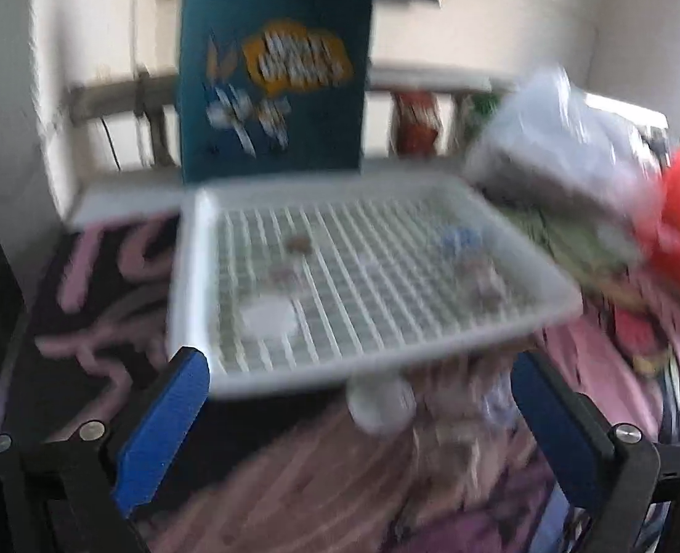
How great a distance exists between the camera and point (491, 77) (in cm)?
62.0

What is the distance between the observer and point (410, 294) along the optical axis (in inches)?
11.89

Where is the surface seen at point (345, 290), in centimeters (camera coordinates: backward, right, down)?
(-30.1, 0.4, 1.1)

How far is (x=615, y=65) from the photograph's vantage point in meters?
1.672

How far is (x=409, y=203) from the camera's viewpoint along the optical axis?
0.430 metres

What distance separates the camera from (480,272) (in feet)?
0.993

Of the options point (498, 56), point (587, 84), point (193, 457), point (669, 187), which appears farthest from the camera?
point (587, 84)

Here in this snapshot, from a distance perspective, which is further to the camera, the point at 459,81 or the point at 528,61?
the point at 528,61

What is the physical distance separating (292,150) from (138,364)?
0.354 meters

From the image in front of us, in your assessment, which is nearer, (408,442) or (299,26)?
(408,442)

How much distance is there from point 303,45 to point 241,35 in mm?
81

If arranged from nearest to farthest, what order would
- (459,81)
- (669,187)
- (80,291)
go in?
1. (80,291)
2. (669,187)
3. (459,81)

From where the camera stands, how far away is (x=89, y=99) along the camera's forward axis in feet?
1.345

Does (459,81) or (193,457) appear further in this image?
(459,81)

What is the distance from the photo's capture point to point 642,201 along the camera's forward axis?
14.94 inches

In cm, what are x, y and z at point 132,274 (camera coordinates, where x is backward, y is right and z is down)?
(-30.5, -18.7, 0.2)

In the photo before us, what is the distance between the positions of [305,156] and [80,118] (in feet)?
1.133

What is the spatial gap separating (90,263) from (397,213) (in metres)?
0.326

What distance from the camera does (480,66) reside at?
167.6cm

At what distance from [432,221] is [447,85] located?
0.354 metres

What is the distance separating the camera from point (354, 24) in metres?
0.407

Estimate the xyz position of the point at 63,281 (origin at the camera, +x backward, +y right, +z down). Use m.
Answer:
(-0.284, -0.257, 0.011)

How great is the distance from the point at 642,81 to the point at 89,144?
2.651 meters
